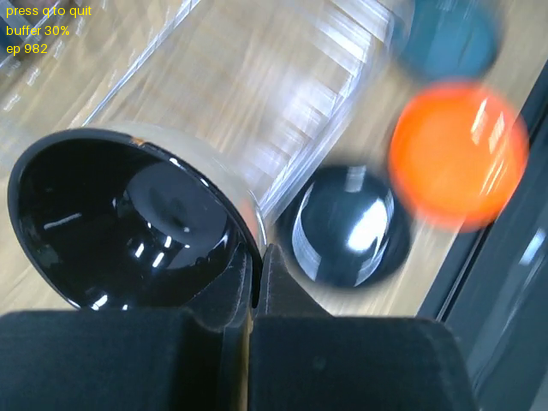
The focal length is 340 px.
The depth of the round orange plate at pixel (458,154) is 38 centimetres.
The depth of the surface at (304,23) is 40 centimetres.
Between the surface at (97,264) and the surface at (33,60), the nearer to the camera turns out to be the surface at (97,264).
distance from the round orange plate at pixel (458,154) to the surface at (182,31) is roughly 35 centimetres
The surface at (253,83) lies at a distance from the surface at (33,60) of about 25 centimetres.
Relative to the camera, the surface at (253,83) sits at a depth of 39 centimetres.
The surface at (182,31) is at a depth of 39 centimetres.
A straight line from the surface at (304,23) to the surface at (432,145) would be 21 centimetres long.
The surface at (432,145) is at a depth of 38 centimetres.
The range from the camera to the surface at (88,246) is 16 centimetres.
